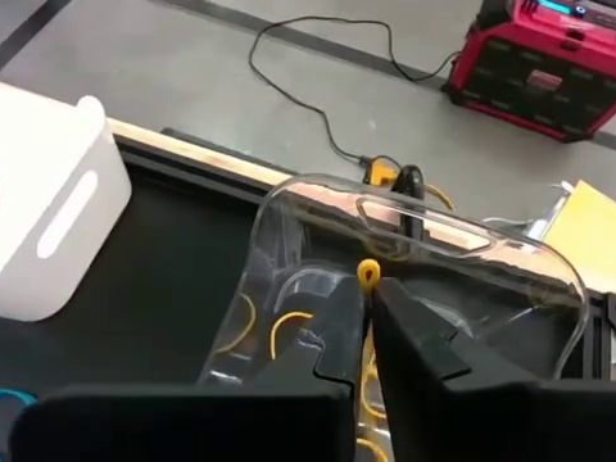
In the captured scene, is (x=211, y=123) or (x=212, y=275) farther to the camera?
(x=211, y=123)

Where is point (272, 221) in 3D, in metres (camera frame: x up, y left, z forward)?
(0.005, 0.019, 0.233)

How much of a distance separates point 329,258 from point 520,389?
0.886ft

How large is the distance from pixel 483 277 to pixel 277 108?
1.240 metres

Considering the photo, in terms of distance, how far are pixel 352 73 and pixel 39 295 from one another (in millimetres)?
1426

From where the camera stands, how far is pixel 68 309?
0.950ft

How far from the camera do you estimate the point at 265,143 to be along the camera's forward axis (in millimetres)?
1363

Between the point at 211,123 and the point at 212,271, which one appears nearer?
the point at 212,271

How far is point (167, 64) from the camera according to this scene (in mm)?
1479

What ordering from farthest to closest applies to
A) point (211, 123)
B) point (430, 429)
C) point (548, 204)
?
point (211, 123) > point (548, 204) > point (430, 429)

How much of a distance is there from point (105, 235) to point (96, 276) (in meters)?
0.030

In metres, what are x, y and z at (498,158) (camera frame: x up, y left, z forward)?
(0.245, -0.646, 1.372)

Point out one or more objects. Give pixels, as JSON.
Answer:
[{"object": "yellow band", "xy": [367, 272]}]

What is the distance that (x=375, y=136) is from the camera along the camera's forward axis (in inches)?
54.82

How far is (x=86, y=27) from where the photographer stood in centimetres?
152.8

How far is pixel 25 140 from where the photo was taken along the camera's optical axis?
0.976 ft

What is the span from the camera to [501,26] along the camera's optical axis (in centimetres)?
114.0

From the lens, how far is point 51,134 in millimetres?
289
